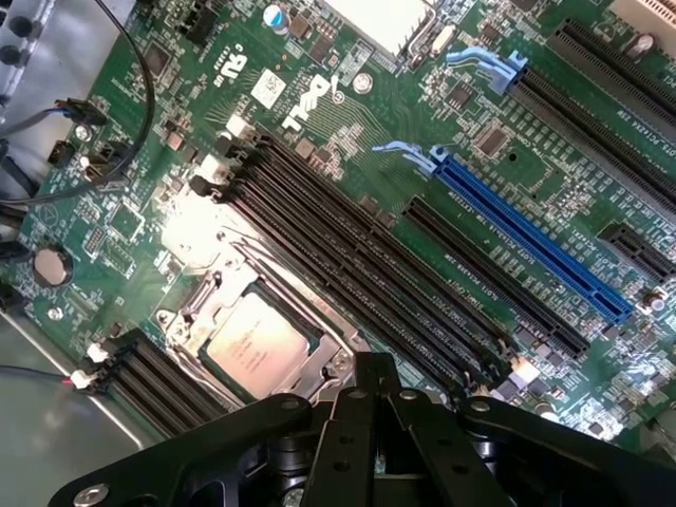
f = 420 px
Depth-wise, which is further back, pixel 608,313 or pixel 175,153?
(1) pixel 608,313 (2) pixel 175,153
2

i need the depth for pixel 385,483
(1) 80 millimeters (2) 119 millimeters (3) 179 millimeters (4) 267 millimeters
1

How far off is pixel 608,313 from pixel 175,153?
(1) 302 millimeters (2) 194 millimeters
2

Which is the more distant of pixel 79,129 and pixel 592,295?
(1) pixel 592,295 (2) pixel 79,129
2

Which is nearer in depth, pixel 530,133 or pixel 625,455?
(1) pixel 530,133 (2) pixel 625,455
2

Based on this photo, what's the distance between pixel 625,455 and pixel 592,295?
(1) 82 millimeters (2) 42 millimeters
1

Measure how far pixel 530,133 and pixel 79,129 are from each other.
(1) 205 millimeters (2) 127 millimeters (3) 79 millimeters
1

